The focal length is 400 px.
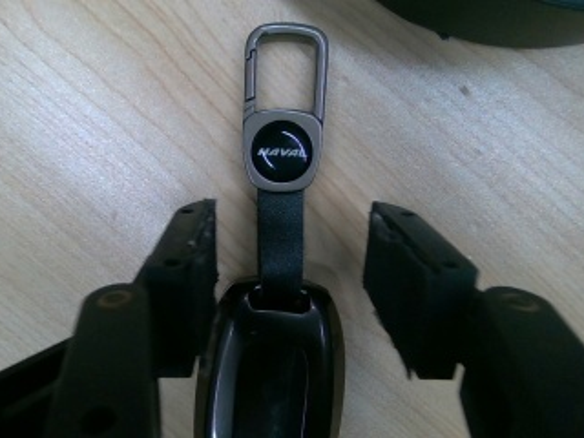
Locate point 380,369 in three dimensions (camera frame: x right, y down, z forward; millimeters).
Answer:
(27, 47, 126)

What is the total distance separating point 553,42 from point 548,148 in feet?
0.09

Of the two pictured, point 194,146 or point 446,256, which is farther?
point 194,146

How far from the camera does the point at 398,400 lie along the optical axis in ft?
0.42

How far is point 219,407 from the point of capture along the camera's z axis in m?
0.10

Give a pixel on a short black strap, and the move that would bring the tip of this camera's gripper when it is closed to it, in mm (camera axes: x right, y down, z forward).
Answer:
(280, 238), offset (-3, -2, -10)

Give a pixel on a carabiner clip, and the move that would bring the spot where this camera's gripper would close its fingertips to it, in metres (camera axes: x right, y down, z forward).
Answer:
[285, 64], offset (-0.002, -0.048, -0.006)

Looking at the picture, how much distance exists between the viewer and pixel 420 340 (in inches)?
2.92

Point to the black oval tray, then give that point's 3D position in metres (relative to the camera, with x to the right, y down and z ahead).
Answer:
(513, 24), at (0.049, -0.043, 0.091)

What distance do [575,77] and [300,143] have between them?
0.08 metres

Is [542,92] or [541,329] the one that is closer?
[541,329]

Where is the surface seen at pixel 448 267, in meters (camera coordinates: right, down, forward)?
(0.027, 0.008, 0.071)

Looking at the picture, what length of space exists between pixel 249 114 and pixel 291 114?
11mm

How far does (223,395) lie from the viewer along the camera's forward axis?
102 millimetres

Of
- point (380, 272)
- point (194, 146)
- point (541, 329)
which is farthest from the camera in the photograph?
point (194, 146)

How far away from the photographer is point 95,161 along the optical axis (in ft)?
0.36

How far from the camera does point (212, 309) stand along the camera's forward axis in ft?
0.30

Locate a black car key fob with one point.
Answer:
(271, 365)

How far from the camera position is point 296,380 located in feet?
0.34

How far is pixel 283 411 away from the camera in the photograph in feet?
0.34
